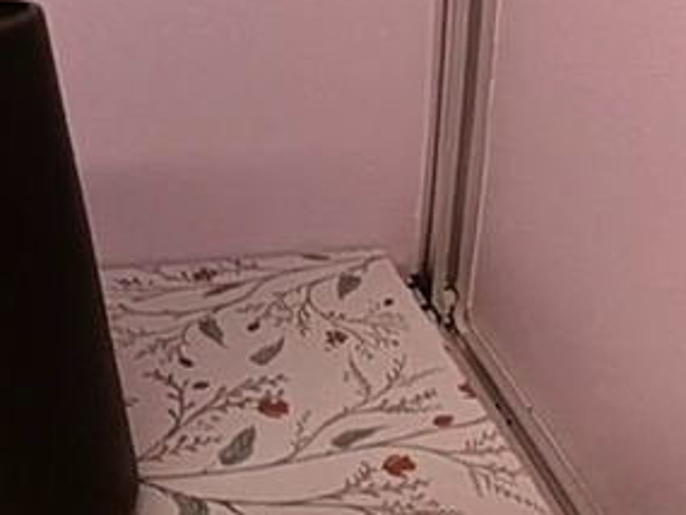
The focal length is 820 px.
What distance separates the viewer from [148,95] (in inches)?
19.30

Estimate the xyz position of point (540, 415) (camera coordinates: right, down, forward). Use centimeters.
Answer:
(11.9, 9.6, 48.3)

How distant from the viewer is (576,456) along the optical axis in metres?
0.439

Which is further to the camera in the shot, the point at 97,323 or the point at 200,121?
the point at 200,121

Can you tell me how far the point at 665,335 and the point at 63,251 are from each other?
25.7 centimetres

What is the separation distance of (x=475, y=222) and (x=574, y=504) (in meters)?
0.222

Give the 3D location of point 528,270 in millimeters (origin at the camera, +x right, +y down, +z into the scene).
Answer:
(111, 9, 485)

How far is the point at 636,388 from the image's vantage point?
0.376 metres

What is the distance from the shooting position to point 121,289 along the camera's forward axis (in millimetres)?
504

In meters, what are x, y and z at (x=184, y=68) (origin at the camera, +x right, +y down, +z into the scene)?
(-0.097, -0.116, 0.488)

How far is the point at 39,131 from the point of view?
241 millimetres

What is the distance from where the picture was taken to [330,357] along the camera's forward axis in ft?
1.482

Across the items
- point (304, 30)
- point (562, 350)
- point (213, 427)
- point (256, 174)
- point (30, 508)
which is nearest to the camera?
point (30, 508)

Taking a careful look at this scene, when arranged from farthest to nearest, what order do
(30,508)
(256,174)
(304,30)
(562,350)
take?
(256,174), (304,30), (562,350), (30,508)

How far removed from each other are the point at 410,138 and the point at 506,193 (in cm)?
8.1

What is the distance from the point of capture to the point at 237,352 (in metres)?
0.451

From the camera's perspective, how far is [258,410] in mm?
407

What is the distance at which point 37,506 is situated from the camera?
27.9 cm

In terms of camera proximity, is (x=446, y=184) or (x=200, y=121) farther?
(x=446, y=184)

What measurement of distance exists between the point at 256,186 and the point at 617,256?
0.247 metres

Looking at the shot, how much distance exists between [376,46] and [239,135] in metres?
0.105

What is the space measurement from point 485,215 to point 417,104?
0.282 ft

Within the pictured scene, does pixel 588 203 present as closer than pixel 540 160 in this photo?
Yes
